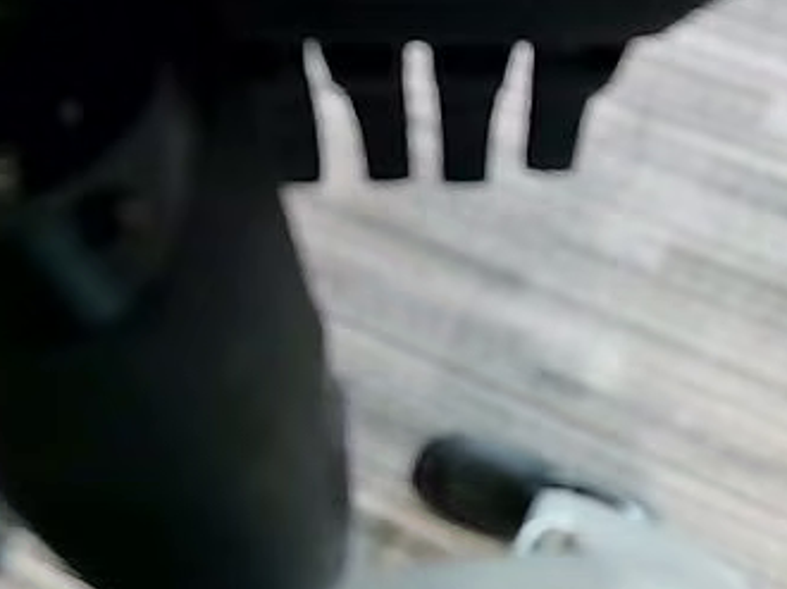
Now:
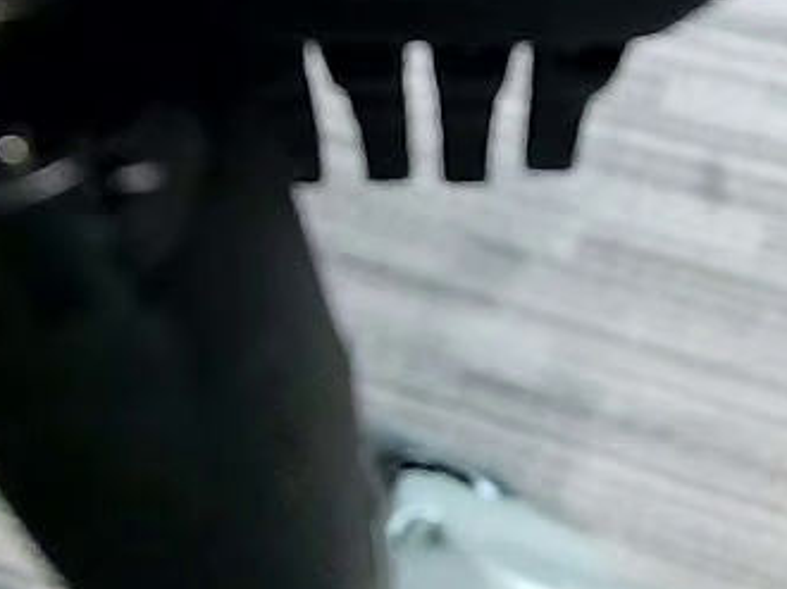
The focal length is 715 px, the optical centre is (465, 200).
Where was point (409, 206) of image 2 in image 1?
[499, 198]
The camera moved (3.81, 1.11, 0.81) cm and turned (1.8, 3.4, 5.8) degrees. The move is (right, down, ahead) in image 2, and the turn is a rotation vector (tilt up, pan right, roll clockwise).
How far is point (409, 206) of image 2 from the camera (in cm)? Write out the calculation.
Match in image 1: (499, 198)
Lens distortion: small
Without the rotation = (499, 198) rotated by (-1.8, -3.4, -5.8) degrees = (457, 219)
Disparity in x = 457 - 409 = 48 px
Pixels from centre = 457 - 465 = -8 px
Depth = (focal length * move right - pixels from centre * move ahead) / disparity = (715 * 3.81 - (-8) * 0.81) / 48 = (2724.15 - (-6.48)) / 48 = 2730.63 / 48 = 56.9 cm
